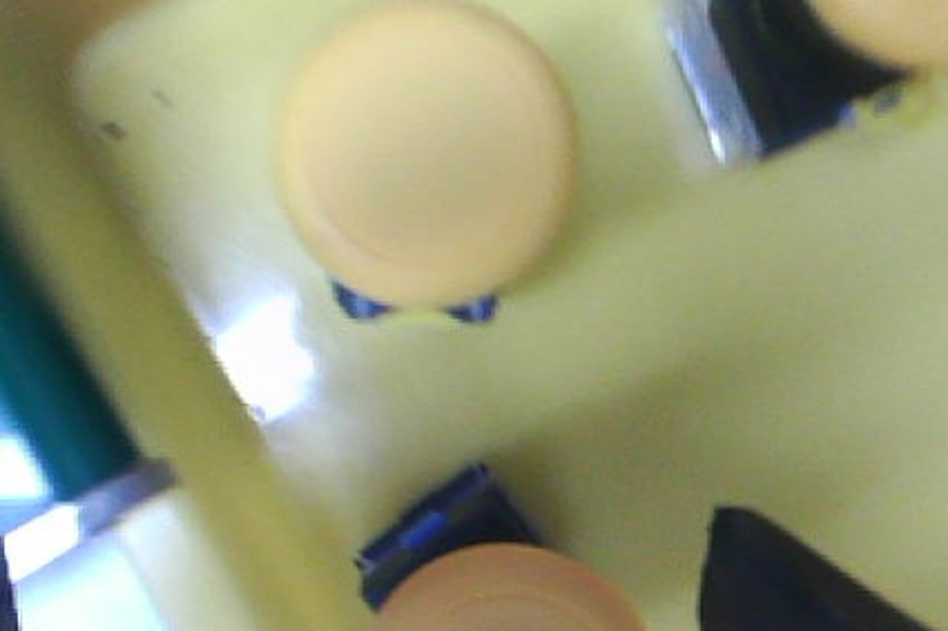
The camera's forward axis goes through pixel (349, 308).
Measured from the gripper fingertips, where does the yellow button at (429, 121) sit? Use millimetres and the camera axes x right, y down, z forward, and give x, y, z.
(7, -55, 19)

